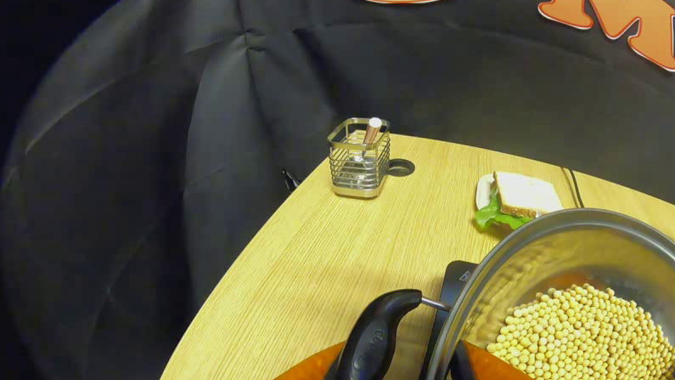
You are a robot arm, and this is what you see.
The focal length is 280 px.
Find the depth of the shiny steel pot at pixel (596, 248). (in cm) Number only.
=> 13.3
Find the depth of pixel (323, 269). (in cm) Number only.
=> 32.6
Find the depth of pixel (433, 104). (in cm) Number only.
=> 46.6
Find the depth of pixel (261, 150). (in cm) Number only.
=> 67.0
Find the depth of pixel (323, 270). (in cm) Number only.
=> 32.3
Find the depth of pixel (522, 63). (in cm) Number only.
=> 33.1
